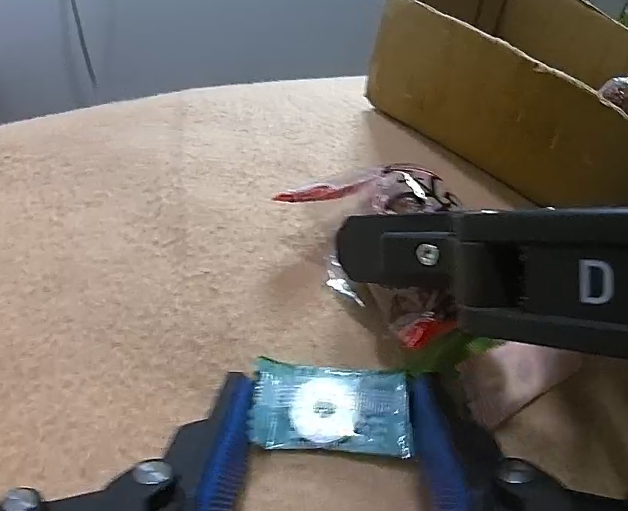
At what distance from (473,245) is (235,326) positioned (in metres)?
0.08

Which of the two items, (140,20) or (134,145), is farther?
(140,20)

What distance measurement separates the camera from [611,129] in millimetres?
133

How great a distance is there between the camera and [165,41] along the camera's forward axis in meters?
0.55

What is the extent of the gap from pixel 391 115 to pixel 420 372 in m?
0.14

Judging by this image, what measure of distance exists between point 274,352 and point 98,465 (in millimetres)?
60

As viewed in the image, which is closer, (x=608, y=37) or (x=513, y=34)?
(x=608, y=37)

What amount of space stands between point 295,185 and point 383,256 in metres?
0.07

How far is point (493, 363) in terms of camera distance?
12.0cm

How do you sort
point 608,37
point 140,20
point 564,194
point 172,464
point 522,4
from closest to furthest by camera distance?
1. point 172,464
2. point 564,194
3. point 608,37
4. point 522,4
5. point 140,20

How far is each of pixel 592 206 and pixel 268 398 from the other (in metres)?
0.14

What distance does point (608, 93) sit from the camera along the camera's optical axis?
215mm

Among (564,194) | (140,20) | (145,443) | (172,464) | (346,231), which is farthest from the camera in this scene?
(140,20)

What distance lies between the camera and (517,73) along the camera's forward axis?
148 mm

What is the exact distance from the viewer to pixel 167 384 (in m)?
0.12

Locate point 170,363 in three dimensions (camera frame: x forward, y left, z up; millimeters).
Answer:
(123, 41, -30)

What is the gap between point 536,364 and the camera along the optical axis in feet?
0.40

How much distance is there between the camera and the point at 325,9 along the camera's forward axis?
0.58 meters

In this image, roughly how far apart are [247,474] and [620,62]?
0.32m

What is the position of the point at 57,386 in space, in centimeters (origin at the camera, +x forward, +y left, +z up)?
(11.4, 7.4, -3.7)

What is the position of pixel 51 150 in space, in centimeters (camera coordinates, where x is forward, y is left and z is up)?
(17.6, 11.6, 4.7)

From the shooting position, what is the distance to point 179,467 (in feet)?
0.27

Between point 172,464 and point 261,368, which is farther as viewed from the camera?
point 261,368
